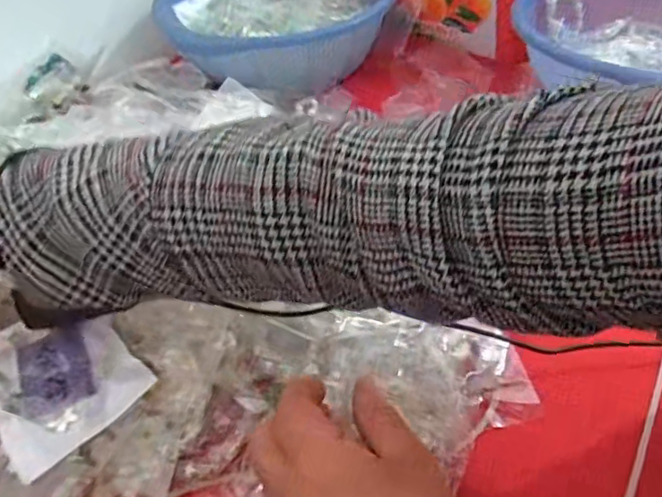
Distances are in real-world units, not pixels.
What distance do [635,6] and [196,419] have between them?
0.594 metres

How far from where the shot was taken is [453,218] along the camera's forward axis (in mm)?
215

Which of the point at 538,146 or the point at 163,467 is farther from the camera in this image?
the point at 163,467

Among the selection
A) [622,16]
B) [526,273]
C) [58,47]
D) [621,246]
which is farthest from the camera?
[58,47]

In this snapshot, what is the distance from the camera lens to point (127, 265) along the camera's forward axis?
27.9 centimetres

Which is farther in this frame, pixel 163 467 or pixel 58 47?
pixel 58 47

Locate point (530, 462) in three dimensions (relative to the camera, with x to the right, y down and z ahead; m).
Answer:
(0.115, 0.122, 0.329)

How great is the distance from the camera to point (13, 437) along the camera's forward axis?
33.1 centimetres

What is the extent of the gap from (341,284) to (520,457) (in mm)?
161

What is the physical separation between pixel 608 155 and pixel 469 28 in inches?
21.18

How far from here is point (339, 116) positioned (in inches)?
23.63

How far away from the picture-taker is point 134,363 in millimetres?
358

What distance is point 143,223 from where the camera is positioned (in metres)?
0.264

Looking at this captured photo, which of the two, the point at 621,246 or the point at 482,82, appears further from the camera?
the point at 482,82

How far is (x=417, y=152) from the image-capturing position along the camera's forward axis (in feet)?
0.724

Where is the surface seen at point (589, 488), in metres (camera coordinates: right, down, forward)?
(0.143, 0.132, 0.315)

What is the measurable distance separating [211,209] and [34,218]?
0.094 metres

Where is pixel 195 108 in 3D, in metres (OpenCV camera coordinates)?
(-0.118, -0.126, 0.521)

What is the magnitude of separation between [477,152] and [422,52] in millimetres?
495

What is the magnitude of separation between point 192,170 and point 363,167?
0.259 feet

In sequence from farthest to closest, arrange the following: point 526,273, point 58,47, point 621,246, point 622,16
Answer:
point 58,47 → point 622,16 → point 526,273 → point 621,246

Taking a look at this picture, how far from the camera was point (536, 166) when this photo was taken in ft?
0.644

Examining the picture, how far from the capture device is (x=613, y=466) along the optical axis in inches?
12.46
